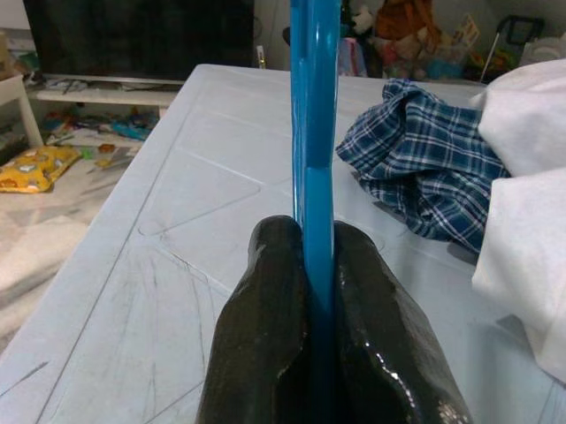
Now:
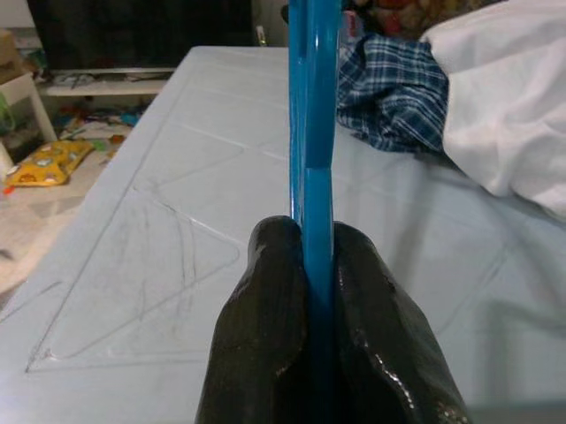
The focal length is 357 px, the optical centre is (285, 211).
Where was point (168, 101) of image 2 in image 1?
[174, 124]
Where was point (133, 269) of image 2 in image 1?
[138, 347]
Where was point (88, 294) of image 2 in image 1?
[82, 383]
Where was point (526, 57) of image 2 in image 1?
out of view
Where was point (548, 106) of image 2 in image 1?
out of view
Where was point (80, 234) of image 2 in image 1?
[74, 292]
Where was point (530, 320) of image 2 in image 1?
out of view
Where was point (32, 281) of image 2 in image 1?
[9, 361]
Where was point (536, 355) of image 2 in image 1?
out of view
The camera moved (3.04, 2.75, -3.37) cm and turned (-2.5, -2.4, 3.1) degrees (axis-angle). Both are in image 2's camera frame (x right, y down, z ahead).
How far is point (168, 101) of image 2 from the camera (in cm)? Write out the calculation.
Same point in image 1: (174, 124)
Lens distortion: small
Without the rotation = (174, 124) rotated by (2.5, 2.4, -3.1) degrees = (184, 114)
Disparity in x = 184 − 168 = 16 px
Pixels from centre = 184 − 285 = -101 px
Depth = (focal length × move right − pixels from centre × move ahead) ÷ disparity = (357 × 3.04 − (-101) × (-3.37)) ÷ 16 = (1085.28 − 340.37) ÷ 16 = 744.91 ÷ 16 = 46.6 cm
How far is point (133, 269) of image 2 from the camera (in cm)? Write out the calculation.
Same point in image 1: (138, 347)
Lens distortion: small
Without the rotation = (138, 347) rotated by (2.5, 2.4, -3.1) degrees = (164, 335)
Disparity in y = 335 − 269 = 66 px
Pixels from centre = 335 − 211 = 124 px
Depth = (focal length × move down − pixels from centre × move ahead) ÷ disparity = (357 × 2.75 − 124 × (-3.37)) ÷ 66 = (981.75 − (-417.88)) ÷ 66 = 1399.63 ÷ 66 = 21.2 cm
